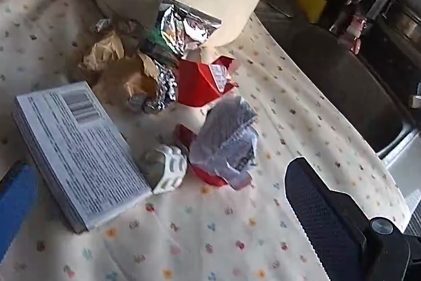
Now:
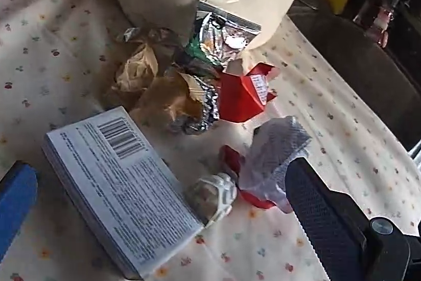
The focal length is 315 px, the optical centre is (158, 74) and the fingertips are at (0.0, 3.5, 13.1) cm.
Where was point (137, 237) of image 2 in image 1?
[86, 191]
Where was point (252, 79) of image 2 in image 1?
[210, 67]
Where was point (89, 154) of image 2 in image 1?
[51, 117]
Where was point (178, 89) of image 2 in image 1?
[135, 66]
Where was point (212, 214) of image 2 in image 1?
[159, 180]
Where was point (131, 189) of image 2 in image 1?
[85, 149]
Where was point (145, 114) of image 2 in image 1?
[108, 92]
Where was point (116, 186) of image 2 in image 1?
[72, 145]
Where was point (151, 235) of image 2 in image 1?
[100, 191]
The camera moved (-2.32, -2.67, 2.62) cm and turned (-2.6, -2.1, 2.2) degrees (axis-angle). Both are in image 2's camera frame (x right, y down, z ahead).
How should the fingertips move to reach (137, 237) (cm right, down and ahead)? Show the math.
Match in image 1: (86, 191)
Lens distortion: too large to triangulate
Depth ≈ 16.3 cm
Right of the camera ≈ -1.2 cm
Down from the camera ≈ 9.3 cm
From the fingertips = (right, down, depth) − fingertips = (-1.2, 9.3, 16.3) − (0.0, 3.5, 13.1) = (-1.2, 5.8, 3.2) cm
Between the fingers? no
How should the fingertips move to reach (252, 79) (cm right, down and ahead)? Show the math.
Match in image 1: (210, 67)
Lens distortion: too large to triangulate
Depth ≈ 27.4 cm
Right of the camera ≈ 8.4 cm
Down from the camera ≈ 0.4 cm
From the fingertips = (right, down, depth) − fingertips = (8.4, 0.4, 27.4) − (0.0, 3.5, 13.1) = (8.4, -3.1, 14.3) cm
Between the fingers? no
